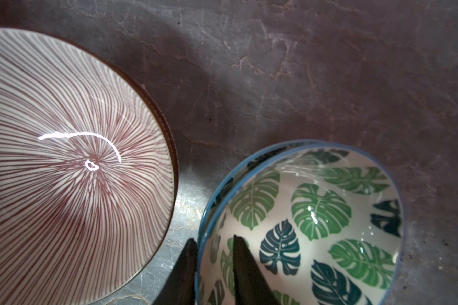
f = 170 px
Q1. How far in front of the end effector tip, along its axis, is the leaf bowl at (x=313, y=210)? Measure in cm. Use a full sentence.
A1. To be level with the leaf bowl at (x=313, y=210), the gripper must still advance 3.6 cm.

